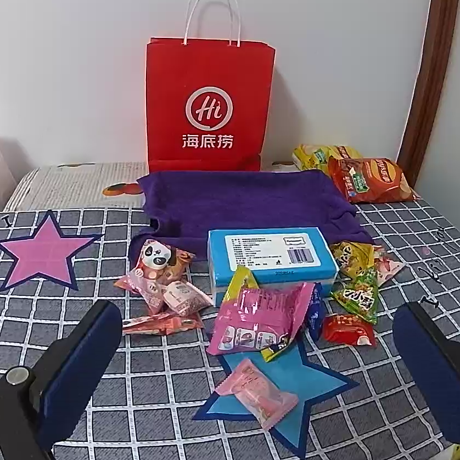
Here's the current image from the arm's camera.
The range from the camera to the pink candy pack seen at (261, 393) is 30 centimetres.
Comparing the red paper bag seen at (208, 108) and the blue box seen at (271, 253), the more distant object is the red paper bag.
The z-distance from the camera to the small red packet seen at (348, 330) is 37 centimetres.
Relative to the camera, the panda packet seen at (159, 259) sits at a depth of 39 centimetres.
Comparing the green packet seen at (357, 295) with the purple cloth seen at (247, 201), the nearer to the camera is the green packet.
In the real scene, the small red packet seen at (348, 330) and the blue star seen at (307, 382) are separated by 8 centimetres, point to point.
